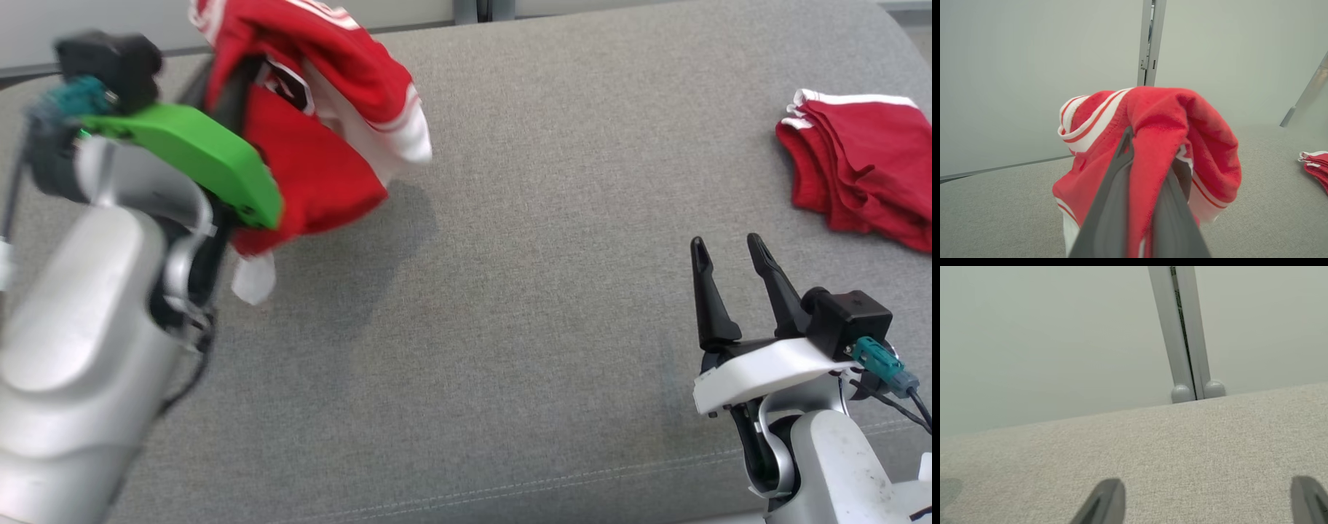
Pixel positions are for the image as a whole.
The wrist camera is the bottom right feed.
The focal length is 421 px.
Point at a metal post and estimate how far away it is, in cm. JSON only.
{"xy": [1171, 280], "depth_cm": 72.1}
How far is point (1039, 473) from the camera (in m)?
0.379
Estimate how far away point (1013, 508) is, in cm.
33.8
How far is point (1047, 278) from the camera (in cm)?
71.9
